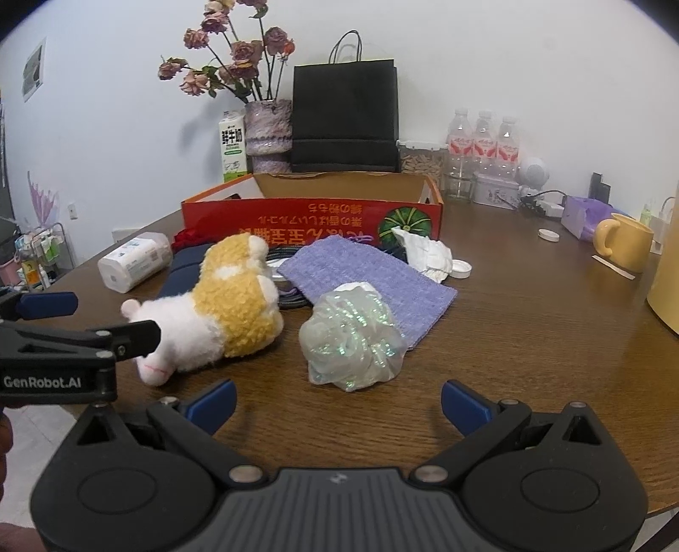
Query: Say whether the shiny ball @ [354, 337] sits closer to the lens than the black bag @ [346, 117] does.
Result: Yep.
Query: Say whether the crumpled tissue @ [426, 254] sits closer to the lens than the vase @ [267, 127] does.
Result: Yep.
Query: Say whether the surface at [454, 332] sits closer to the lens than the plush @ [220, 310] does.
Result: Nope.
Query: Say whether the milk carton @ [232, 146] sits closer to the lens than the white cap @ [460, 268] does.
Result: Nope.
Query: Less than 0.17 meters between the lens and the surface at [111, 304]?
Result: Nope.
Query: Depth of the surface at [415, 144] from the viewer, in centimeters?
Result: 64.4 centimeters.
